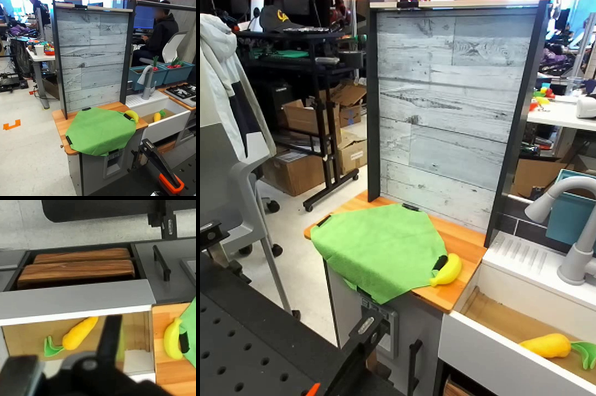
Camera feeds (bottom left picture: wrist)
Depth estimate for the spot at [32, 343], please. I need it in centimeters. 86.9 centimeters
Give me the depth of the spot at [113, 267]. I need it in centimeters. 103.8 centimeters
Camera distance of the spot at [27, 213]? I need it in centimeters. 124.7 centimeters
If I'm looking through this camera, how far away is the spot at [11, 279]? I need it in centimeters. 102.1 centimeters
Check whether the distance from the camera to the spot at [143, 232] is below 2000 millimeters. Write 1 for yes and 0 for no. 1
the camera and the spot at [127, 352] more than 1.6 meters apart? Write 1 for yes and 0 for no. 0
